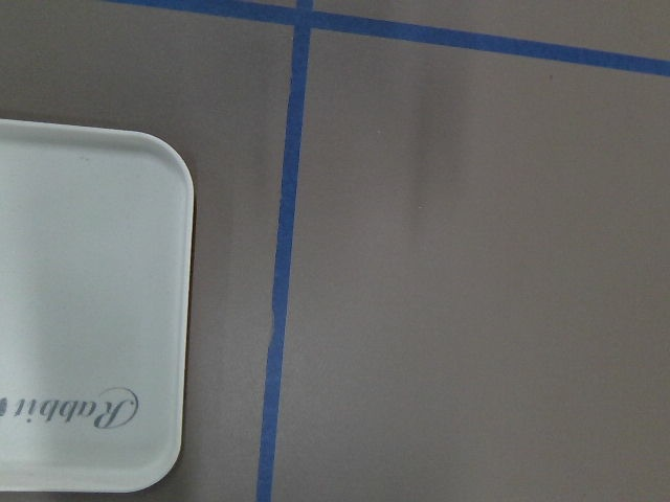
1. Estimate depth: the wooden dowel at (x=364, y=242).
Not in view.
